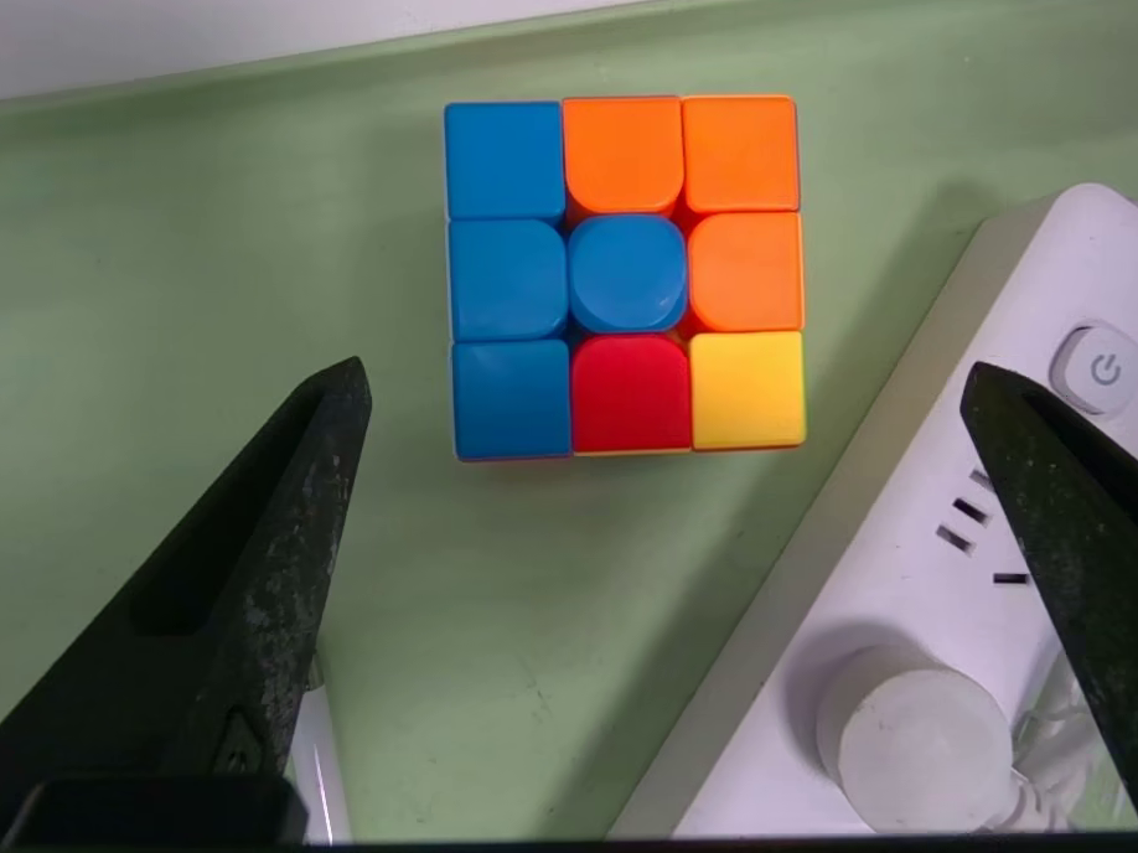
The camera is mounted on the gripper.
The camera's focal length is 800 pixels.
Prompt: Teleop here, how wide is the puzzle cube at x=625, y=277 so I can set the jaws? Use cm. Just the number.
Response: 5.6

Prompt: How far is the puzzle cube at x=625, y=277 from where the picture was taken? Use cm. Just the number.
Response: 12.5

